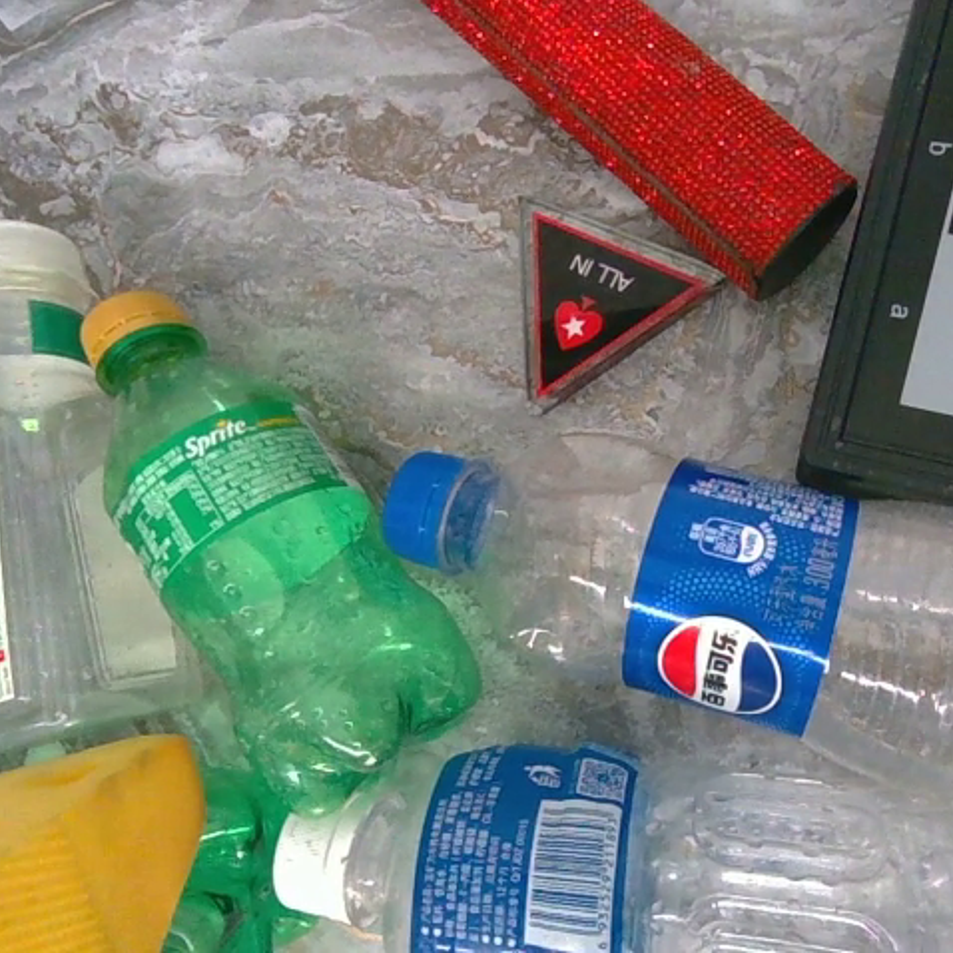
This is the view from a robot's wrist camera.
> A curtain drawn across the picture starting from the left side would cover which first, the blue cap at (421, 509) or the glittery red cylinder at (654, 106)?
The blue cap
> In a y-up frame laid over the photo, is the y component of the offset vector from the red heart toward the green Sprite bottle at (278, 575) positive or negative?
Negative
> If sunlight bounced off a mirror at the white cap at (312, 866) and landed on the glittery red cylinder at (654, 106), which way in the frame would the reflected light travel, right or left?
Right
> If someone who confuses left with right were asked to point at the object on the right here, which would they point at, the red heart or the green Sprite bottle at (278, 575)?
The green Sprite bottle
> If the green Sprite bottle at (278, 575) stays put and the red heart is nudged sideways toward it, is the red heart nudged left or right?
Left
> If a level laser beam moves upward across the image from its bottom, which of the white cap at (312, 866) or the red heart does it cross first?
The white cap
